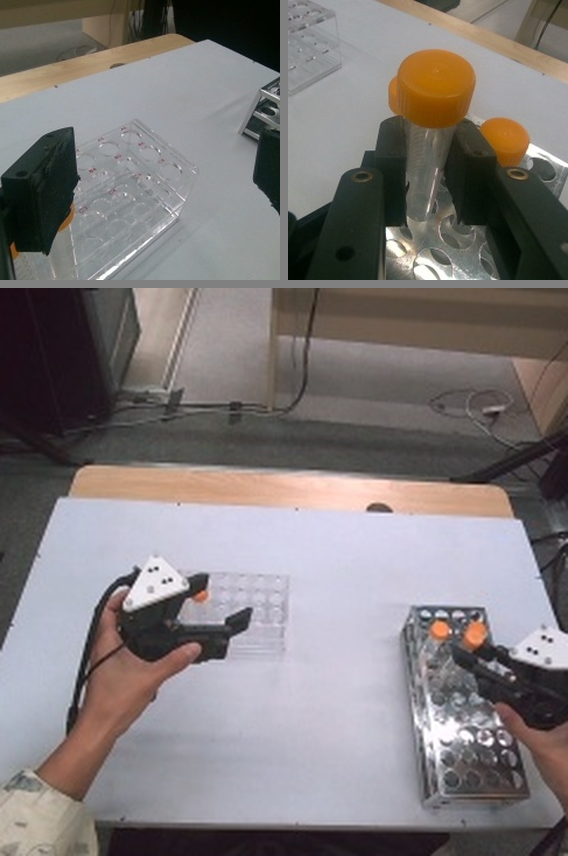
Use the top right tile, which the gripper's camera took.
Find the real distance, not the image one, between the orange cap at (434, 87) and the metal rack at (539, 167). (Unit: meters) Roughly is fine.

0.14 m.

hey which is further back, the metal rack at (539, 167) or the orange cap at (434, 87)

The metal rack.

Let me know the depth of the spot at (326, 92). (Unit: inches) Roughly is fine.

11 in.

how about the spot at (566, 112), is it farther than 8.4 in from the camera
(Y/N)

Y.

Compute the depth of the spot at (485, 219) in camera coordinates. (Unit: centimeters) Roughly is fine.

8 cm.

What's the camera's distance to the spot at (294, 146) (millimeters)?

236 mm.

